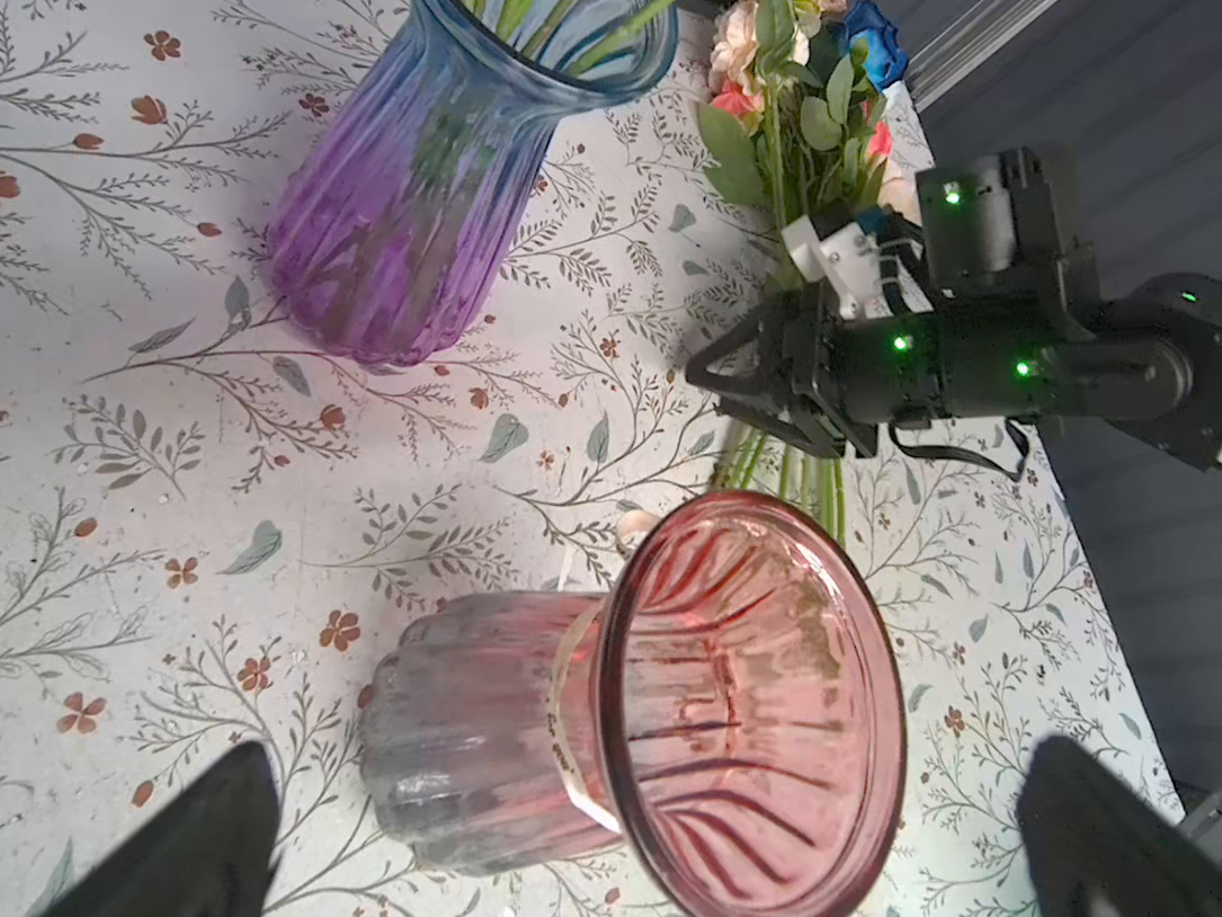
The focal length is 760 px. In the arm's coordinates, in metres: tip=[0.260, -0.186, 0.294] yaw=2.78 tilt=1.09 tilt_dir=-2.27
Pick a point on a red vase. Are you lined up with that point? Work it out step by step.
Red vase: at (736, 700)
Spot straight below the gripper: (263, 812)
Error right in the image ≈ 0.107 m
Error up in the image ≈ 0.028 m
Image right, in the arm's axes = (cos(yaw), sin(yaw)) = (cos(2.78), sin(2.78)) = (-0.935, 0.354)
Image up, in the arm's axes = (-sin(yaw), cos(yaw)) = (-0.354, -0.935)
Move = error right · image right + error up · image up = 0.107 · (-0.935, 0.354) + 0.028 · (-0.354, -0.935) = (-0.110, 0.012) m
Goal = tip + move = (0.260, -0.186) + (-0.110, 0.012) = (0.150, -0.174) m
Distance to move = √((-0.110)² + 0.012²) = 0.111 m
Lined up (within 0.02 m)? 0.111 ≥ 0.02, so no
